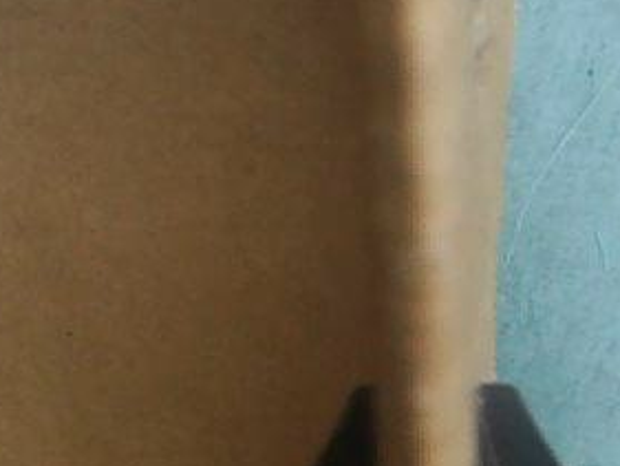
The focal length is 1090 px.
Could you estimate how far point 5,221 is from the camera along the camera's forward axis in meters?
0.18

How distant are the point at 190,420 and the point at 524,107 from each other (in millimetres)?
185

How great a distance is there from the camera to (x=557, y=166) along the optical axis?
33.0cm

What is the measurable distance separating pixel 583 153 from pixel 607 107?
1.7 centimetres

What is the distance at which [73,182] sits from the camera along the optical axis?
17.3 cm

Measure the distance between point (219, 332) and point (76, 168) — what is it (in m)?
0.03

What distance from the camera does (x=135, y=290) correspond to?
0.18 m

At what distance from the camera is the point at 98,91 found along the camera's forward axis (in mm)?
168

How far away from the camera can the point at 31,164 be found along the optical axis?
6.84 inches

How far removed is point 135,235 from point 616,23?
0.694 feet

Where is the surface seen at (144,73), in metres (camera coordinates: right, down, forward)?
(-0.025, -0.024, 0.166)

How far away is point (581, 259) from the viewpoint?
1.074 feet

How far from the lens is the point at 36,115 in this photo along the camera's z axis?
0.17 m

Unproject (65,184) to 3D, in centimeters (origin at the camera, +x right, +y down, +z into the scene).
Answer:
(-3.8, -0.8, 17.4)

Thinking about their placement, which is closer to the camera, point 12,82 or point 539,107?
point 12,82

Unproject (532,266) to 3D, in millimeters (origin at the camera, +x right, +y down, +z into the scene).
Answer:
(68, 10, 328)

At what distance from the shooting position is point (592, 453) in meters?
0.32

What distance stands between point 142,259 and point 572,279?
0.607ft
